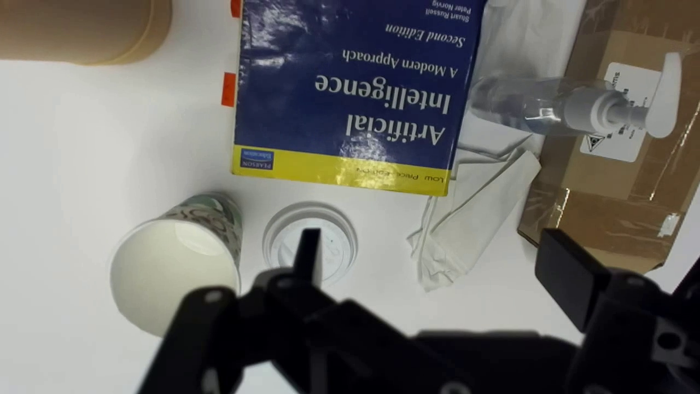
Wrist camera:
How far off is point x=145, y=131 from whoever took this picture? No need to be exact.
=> About 0.34 metres.
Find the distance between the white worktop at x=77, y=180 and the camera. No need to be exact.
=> About 0.35 metres.
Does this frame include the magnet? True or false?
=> False.
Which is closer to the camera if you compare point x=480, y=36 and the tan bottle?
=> The tan bottle.
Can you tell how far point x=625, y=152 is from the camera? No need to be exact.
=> About 0.35 metres.
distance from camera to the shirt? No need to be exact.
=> I can't tell, because I don't see any shirt.
